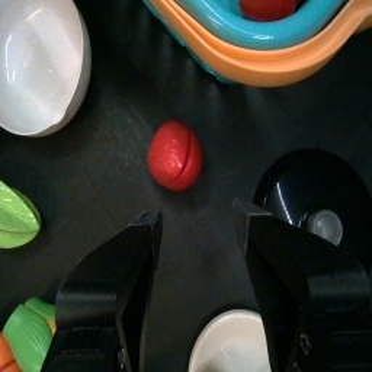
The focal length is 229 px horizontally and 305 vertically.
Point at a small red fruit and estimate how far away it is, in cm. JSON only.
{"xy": [175, 156], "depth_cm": 20.0}
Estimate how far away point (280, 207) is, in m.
0.225
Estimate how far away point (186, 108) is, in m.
0.244
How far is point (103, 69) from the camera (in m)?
0.253
